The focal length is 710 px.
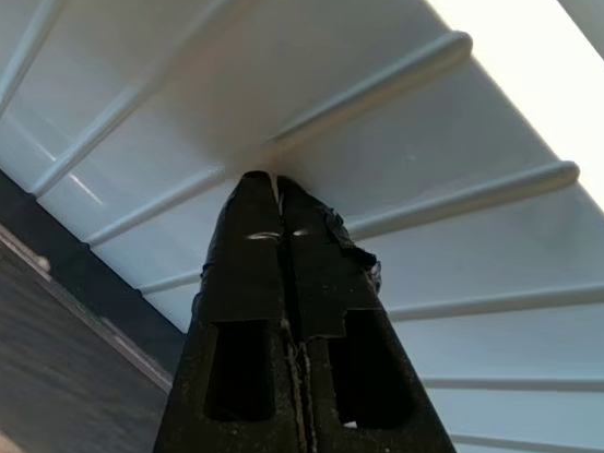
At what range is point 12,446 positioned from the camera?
0.415 metres

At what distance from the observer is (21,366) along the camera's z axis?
1.397ft

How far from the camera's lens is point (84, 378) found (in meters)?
0.447

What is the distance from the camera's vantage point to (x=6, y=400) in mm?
417
